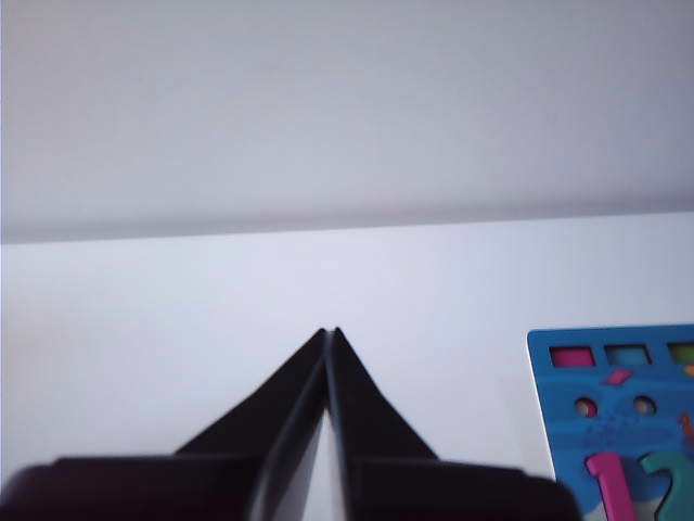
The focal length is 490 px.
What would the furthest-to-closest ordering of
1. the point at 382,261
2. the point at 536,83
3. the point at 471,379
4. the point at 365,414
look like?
the point at 382,261 → the point at 536,83 → the point at 471,379 → the point at 365,414

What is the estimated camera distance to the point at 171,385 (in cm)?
44.0

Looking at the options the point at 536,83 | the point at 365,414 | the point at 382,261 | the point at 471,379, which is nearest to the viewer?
the point at 365,414

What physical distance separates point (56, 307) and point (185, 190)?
0.19 metres

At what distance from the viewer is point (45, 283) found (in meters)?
0.57

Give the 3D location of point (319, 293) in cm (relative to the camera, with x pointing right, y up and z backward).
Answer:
(-3.9, -3.4, -52.0)

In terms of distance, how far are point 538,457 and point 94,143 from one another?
50.2 centimetres

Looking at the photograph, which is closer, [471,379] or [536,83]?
[471,379]

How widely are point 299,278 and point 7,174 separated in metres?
0.33

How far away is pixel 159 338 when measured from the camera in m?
0.49

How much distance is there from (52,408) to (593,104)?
589mm

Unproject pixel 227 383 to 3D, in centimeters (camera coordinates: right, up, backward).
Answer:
(-11.4, -10.8, -43.5)

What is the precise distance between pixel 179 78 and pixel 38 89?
137mm

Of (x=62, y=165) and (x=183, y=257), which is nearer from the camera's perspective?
(x=62, y=165)

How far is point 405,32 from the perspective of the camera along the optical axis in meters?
0.46

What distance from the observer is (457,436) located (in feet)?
1.23

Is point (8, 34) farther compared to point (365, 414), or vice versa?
point (8, 34)

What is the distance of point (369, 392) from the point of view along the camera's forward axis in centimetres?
8.8

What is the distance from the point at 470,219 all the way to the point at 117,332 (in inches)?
15.97

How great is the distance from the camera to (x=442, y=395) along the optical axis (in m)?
0.40

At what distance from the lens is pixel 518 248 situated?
21.82 inches

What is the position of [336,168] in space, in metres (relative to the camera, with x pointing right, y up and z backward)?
(-0.021, 0.102, -0.539)

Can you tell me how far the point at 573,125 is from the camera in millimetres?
519
